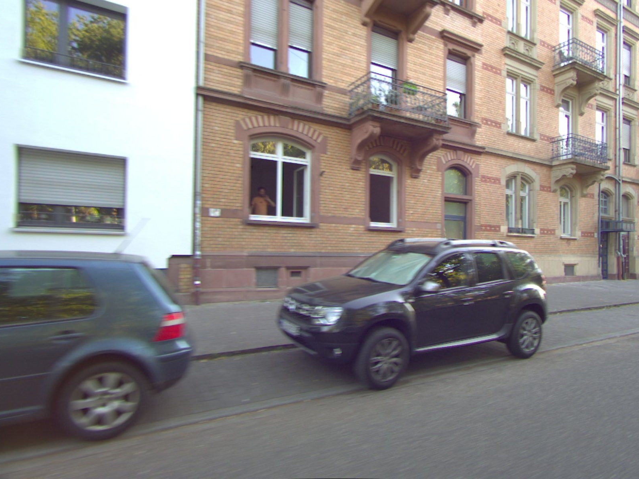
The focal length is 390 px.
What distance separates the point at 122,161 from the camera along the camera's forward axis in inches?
334

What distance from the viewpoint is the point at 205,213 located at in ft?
29.9

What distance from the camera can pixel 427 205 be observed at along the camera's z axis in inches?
487

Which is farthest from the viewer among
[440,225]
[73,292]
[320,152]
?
[440,225]

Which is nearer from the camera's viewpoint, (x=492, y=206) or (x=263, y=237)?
(x=263, y=237)

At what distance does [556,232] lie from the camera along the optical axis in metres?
15.7

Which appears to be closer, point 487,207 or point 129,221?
point 129,221

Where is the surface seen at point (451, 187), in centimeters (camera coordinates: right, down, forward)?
(456, -170, 1331)

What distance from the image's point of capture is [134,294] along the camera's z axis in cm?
344

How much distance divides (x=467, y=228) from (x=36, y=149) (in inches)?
469

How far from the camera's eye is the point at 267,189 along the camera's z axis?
16198 mm

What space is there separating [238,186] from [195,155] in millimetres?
1175

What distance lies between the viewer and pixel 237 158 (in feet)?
31.2

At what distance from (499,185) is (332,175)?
700 cm

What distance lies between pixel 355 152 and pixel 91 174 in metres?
6.27

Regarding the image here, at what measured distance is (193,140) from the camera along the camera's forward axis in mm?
9022

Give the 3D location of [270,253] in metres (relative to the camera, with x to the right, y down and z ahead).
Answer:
(-1.17, 0.32, 9.75)

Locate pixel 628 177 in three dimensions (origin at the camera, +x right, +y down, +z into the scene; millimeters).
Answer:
(15093, -2937, 18462)

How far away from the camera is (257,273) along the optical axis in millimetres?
9757

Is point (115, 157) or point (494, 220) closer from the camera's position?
point (115, 157)

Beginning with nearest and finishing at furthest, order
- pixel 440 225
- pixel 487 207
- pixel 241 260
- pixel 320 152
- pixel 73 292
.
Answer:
1. pixel 73 292
2. pixel 241 260
3. pixel 320 152
4. pixel 440 225
5. pixel 487 207

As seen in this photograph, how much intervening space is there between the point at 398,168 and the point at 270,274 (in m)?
5.04

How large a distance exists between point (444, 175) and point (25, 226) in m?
11.9
